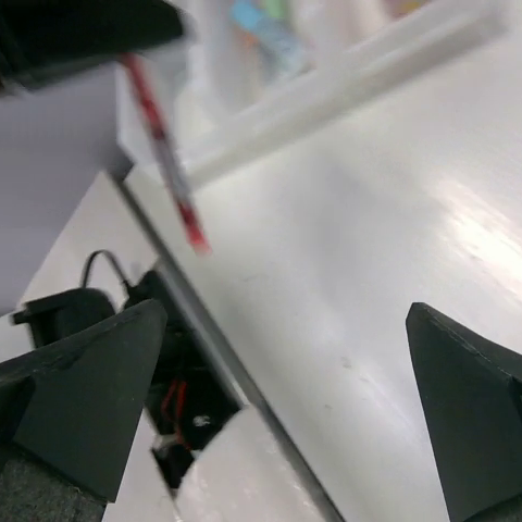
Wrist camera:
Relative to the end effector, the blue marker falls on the left.
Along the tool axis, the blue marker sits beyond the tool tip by 34.9 centimeters.
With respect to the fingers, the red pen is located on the left.
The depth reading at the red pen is 21.7 centimeters.
